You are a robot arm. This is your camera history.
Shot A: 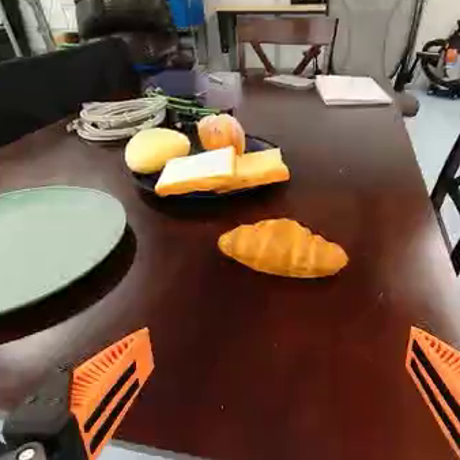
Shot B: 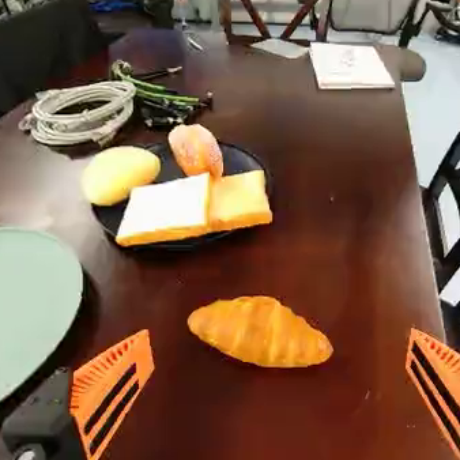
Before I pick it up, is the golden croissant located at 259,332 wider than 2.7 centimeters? Yes.
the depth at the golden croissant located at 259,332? 29.5 centimeters.
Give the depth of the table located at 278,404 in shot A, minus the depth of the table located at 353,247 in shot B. -17.7 centimeters.
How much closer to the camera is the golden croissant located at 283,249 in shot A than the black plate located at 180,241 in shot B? 7.1 centimeters.
